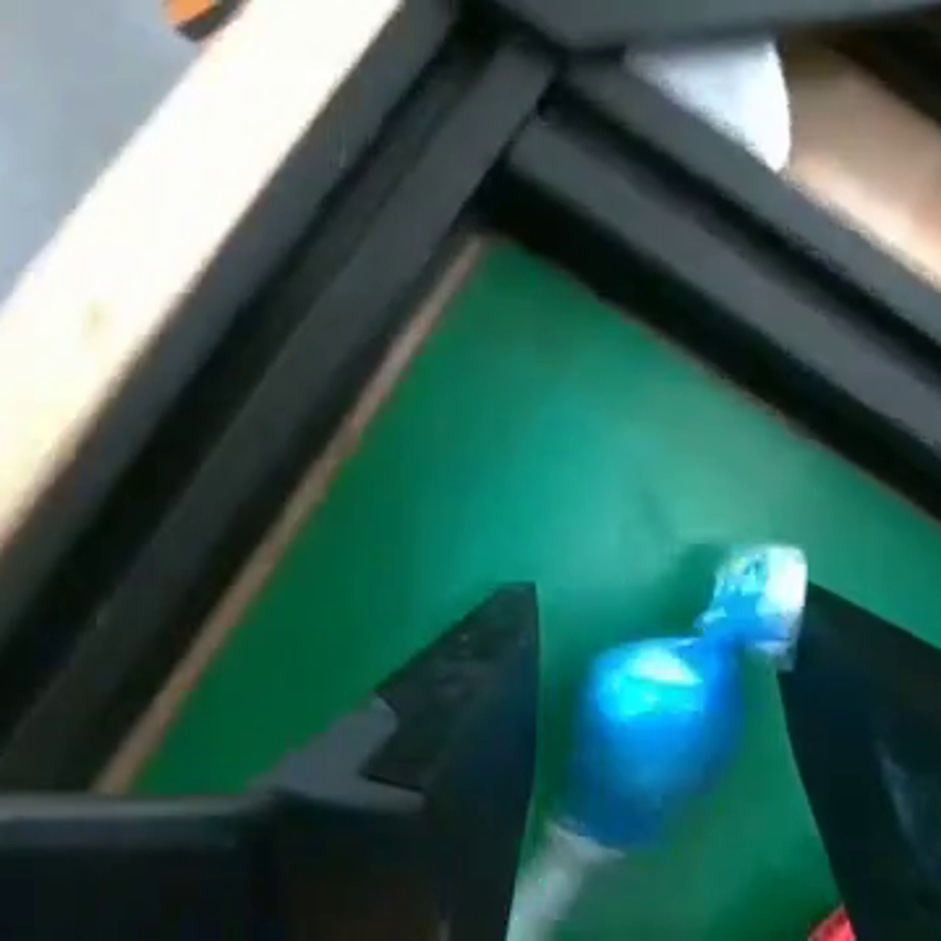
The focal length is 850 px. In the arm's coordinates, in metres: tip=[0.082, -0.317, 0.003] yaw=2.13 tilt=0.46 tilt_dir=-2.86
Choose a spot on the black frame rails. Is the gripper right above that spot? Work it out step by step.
Black frame rails: at (785, 249)
Spot straight below the gripper: (671, 620)
Offset right in the picture ≈ 0.014 m
Offset up in the picture ≈ 0.048 m
Picture right, in the arm's axes = (cos(yaw), sin(yaw)) = (cos(2.13), sin(2.13)) = (-0.531, 0.848)
Picture up, in the arm's axes = (-sin(yaw), cos(yaw)) = (-0.848, -0.531)
Move = offset right × picture right + offset up × picture up = 0.014 × (-0.531, 0.848) + 0.048 × (-0.848, -0.531) = (-0.048, -0.014) m
New position = tip + move = (0.082, -0.317) + (-0.048, -0.014) = (0.034, -0.331) m
Length of the move = √((-0.048)² + (-0.014)²) = 0.050 m
Lined up (within 0.02 m)? 0.050 ≥ 0.02, so no
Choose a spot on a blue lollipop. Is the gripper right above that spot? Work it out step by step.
Blue lollipop: at (652, 707)
Spot straight below the gripper: (671, 620)
Offset right in the picture ≈ -0.004 m
Offset up in the picture ≈ -0.009 m
Picture right, in the arm's axes = (cos(yaw), sin(yaw)) = (cos(2.13), sin(2.13)) = (-0.531, 0.848)
Picture up, in the arm's axes = (-sin(yaw), cos(yaw)) = (-0.848, -0.531)
Move = offset right × picture right + offset up × picture up = -0.004 × (-0.531, 0.848) + (-0.009) × (-0.848, -0.531) = (0.010, 0.001) m
New position = tip + move = (0.082, -0.317) + (0.010, 0.001) = (0.092, -0.316) m
Length of the move = √(0.010² + 0.001²) = 0.010 m
Lined up (within 0.02 m)? 0.010 < 0.02, so yes
